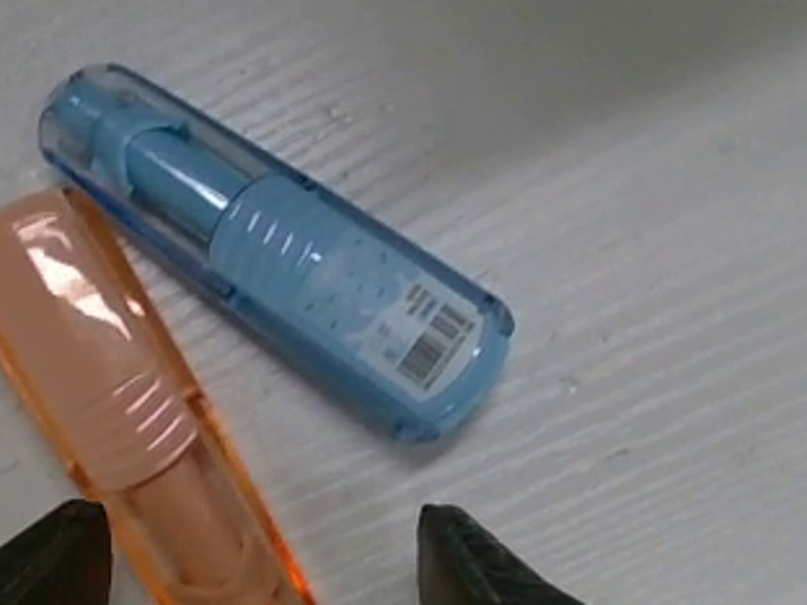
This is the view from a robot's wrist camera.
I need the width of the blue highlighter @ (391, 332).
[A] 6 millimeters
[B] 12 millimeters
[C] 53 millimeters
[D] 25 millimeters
D
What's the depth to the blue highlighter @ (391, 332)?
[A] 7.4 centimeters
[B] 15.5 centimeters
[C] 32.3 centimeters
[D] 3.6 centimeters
B
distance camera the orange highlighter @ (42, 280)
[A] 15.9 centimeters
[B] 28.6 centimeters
A
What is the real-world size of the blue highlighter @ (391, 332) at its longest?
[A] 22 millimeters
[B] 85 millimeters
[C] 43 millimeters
B
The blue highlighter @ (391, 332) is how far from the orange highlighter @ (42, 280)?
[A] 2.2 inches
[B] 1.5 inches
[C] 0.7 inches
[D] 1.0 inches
A
